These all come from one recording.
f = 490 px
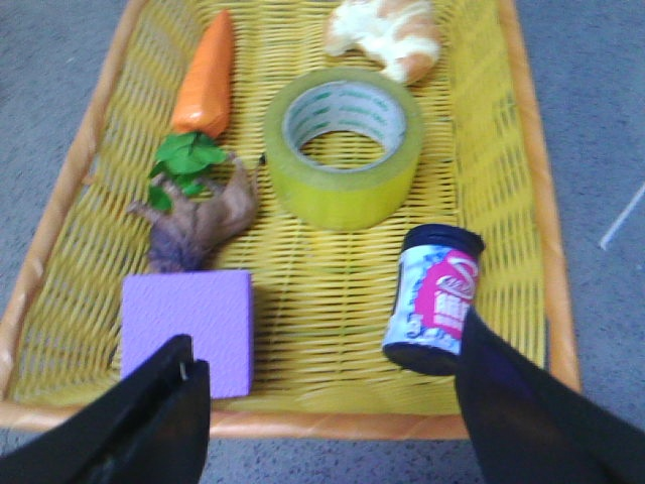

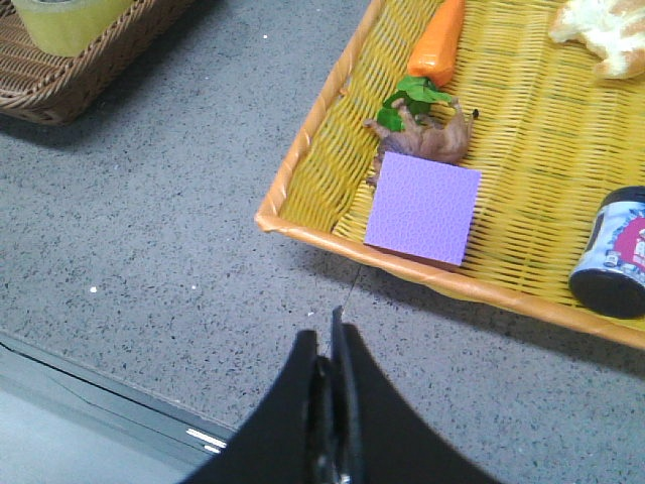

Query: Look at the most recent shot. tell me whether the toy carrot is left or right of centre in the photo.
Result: right
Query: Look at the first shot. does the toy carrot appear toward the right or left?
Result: left
